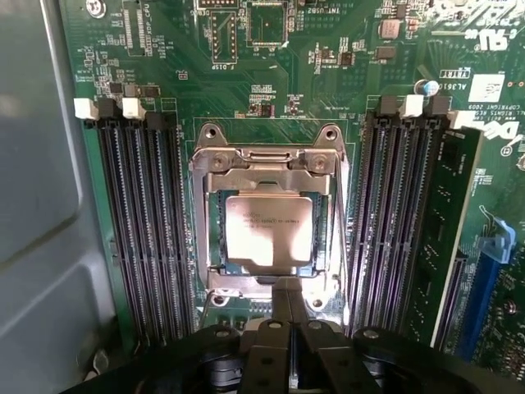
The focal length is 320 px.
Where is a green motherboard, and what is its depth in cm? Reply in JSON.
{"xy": [328, 82], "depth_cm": 14.3}
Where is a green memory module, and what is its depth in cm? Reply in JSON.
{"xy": [454, 222], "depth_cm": 13.2}
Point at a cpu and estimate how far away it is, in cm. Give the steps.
Location: (268, 231)
Opposite edges: (225, 231), (312, 231)
Span in the image = 312 - 225 = 87 px
Real span ≈ 4.3 cm
Distance from the camera = focal length × real span / span in the image = 320 × 4.3 / 87 = 15.8 cm
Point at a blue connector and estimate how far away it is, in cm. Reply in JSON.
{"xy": [491, 246], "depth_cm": 15.9}
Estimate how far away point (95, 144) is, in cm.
15.6
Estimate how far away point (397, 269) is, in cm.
17.0
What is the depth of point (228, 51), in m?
0.140
